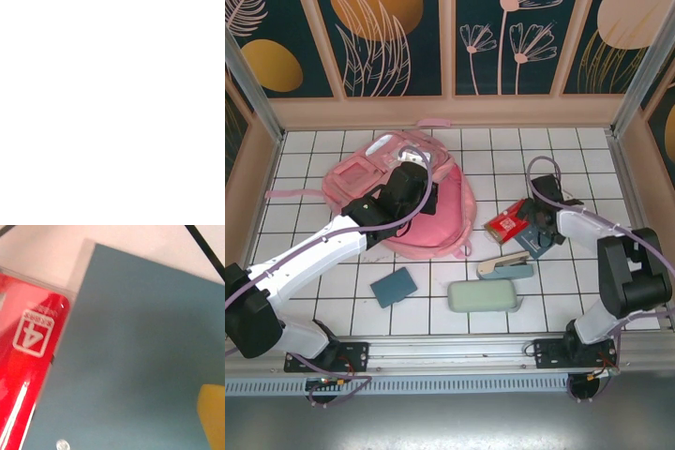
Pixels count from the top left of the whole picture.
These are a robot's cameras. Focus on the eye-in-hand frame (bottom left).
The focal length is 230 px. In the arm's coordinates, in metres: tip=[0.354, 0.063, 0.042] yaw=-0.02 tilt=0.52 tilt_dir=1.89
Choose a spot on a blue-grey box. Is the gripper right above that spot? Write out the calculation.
Blue-grey box: pixel (155, 358)
Spot straight below the gripper: (96, 378)
Gap right in the picture ~ 0.031 m
Gap up in the picture ~ 0.012 m
Picture right, in the arm's axes = (cos(yaw), sin(yaw)) = (cos(-0.02), sin(-0.02)) = (1.000, -0.020)
Picture up, in the arm's axes = (-sin(yaw), cos(yaw)) = (0.020, 1.000)
Move = gap right * picture right + gap up * picture up = 0.031 * (1.000, -0.020) + 0.012 * (0.020, 1.000) = (0.031, 0.011) m
Target = tip + move = (0.354, 0.063) + (0.031, 0.011) = (0.385, 0.074) m
Distance to move = sqrt(0.031**2 + 0.011**2) = 0.033 m
Lined up (within 0.02 m)? 0.033 >= 0.02, so no
